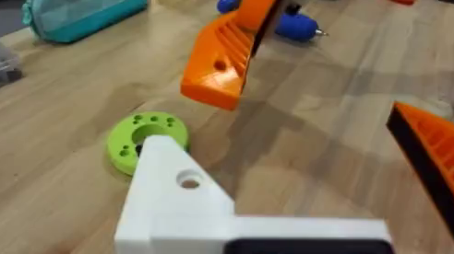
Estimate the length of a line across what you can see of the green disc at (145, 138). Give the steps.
Physical size: about 9.0 cm
Edge pixels: (109, 156), (182, 121)
Apparent size = sqrt((182 - 109)^2 + (156 - 121)^2) = 81 px
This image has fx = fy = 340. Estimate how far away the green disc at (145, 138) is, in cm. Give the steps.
Depth = focal length * physical size / apparent size = 340 * 9.0 / 81 = 37.8 cm
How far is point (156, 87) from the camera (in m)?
0.484
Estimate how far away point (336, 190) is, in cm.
35.8
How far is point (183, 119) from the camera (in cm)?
43.2
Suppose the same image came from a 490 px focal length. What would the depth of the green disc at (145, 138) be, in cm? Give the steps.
Depth = focal length * physical size / apparent size = 490 * 9.0 / 81 = 54.4 cm
